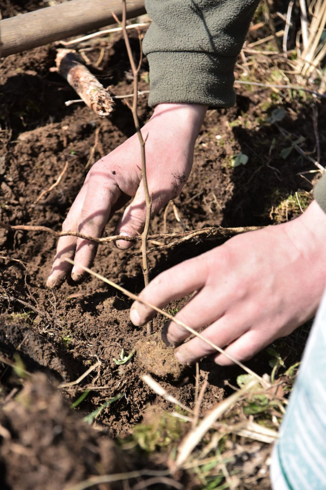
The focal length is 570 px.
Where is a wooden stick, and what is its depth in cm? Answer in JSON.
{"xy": [84, 82], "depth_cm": 73.0}
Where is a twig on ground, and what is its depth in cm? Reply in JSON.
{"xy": [173, 319], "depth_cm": 48.2}
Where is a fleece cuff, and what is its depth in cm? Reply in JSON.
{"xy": [191, 78], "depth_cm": 60.2}
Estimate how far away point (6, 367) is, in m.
0.516
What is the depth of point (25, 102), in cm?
76.2
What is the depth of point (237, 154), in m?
0.741
